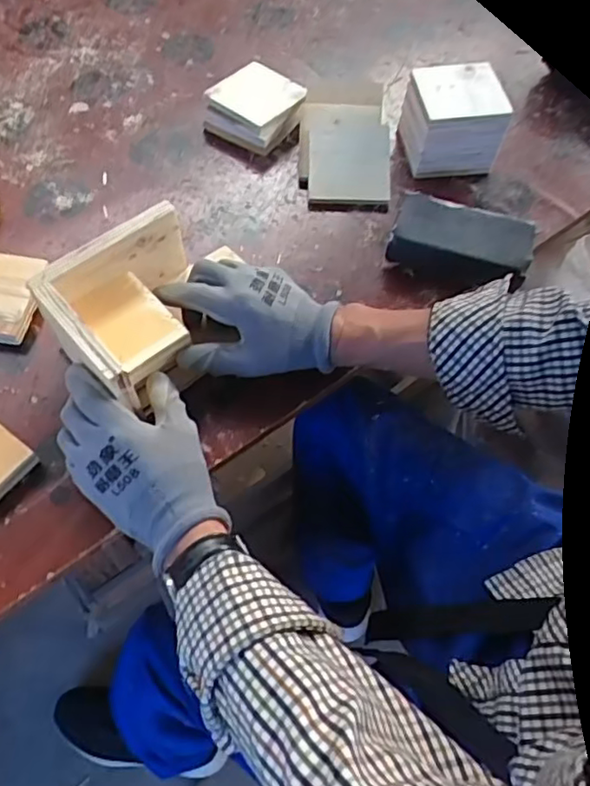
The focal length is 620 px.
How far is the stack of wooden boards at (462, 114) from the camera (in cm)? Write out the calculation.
Edges: (455, 64), (455, 176)
Actual span ≈ 13.2 cm
Apparent span = 176 - 64 = 112 px
Depth = focal length · actual span / apparent span = 620 · 13.2 / 112 = 73.1 cm
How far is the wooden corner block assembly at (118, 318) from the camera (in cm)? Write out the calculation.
Edges: (62, 256), (145, 406)
Actual span ≈ 14.6 cm
Apparent span = √((145 - 62)² + (406 - 256)²) = 171 px
Depth = focal length · actual span / apparent span = 620 · 14.6 / 171 = 52.9 cm
